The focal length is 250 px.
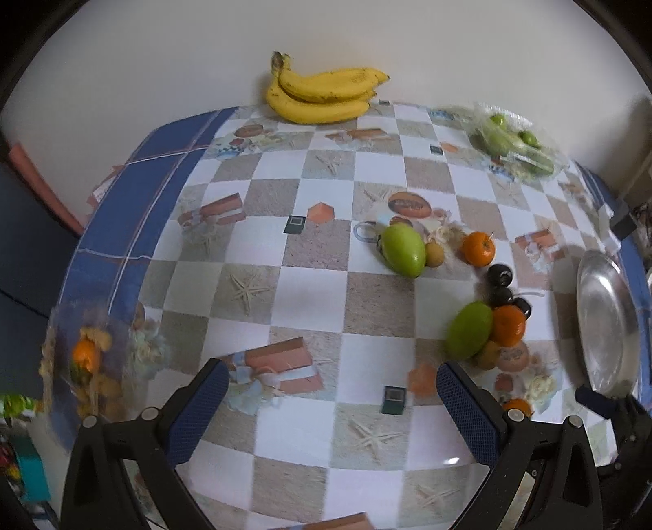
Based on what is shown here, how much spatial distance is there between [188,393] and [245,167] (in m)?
0.318

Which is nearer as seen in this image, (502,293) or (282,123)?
(502,293)

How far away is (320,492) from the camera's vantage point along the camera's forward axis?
0.162 m

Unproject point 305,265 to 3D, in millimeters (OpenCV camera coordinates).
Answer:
(-25, -21, 247)

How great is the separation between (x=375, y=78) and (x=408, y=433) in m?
0.491

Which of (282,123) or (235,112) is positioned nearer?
(282,123)

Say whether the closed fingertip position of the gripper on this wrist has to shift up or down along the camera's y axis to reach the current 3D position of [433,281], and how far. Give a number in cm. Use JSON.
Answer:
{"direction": "up", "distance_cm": 4.0}

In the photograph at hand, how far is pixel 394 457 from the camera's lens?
173mm

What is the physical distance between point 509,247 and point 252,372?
31.7cm

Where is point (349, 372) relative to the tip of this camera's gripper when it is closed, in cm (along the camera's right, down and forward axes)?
(1.7, 3.9, 7.4)

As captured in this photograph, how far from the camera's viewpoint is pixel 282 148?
1.054ft

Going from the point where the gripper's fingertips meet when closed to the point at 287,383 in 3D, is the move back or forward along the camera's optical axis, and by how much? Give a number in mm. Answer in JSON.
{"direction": "forward", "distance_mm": 73}

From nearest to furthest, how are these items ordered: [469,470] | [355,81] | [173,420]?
[173,420] → [469,470] → [355,81]

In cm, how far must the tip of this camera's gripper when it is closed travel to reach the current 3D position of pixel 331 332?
9.0

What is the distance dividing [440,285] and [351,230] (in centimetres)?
10.9

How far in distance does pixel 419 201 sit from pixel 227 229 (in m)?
0.229

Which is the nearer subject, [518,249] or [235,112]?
[518,249]

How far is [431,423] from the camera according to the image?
18.2cm

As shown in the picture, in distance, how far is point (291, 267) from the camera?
0.809 ft

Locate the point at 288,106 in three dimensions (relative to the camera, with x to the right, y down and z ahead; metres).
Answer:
(-0.066, -0.288, 0.321)

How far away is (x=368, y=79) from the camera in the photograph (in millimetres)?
302

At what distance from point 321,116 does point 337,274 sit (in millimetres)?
272

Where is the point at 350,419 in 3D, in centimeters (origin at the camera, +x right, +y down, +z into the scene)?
(1.7, 11.1, 18.9)

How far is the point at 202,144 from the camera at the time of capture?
35.0 centimetres

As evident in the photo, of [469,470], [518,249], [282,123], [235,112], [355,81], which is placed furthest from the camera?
[235,112]

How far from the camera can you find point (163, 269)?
254mm

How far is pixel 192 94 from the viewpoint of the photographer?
36.5 cm
